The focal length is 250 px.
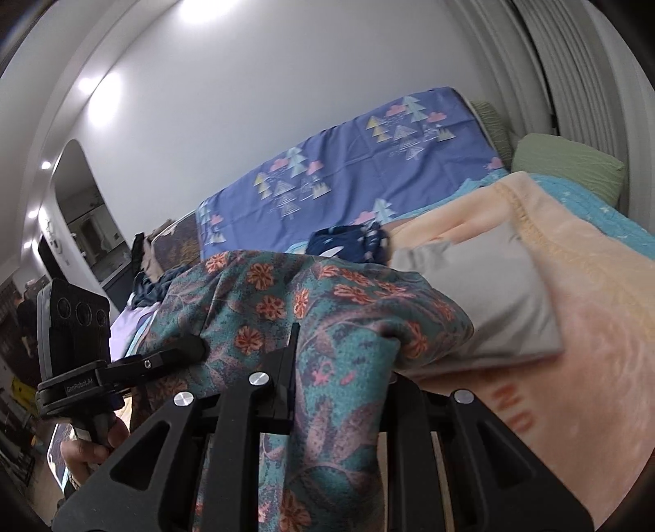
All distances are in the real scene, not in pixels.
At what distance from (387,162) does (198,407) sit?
1.073 metres

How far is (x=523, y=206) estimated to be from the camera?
1.428 feet

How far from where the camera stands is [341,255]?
1.633ft

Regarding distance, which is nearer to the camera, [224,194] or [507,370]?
[507,370]

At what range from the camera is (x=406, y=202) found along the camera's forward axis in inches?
36.79

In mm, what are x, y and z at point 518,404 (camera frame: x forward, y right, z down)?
(147, 171, 122)

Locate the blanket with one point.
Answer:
[573,327]

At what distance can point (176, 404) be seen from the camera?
0.208ft

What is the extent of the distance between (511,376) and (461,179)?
2.845 ft

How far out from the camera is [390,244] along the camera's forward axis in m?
0.601

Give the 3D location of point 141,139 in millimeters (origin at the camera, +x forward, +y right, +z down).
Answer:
(1258, -1294, -896)

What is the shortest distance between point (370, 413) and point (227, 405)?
0.044 meters

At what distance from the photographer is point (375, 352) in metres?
0.074

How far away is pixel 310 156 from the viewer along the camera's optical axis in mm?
1060

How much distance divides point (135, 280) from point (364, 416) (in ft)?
6.011

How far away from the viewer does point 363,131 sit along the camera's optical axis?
0.995 m

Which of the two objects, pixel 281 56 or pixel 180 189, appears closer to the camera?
pixel 281 56

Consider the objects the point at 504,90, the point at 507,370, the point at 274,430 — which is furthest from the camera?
the point at 504,90
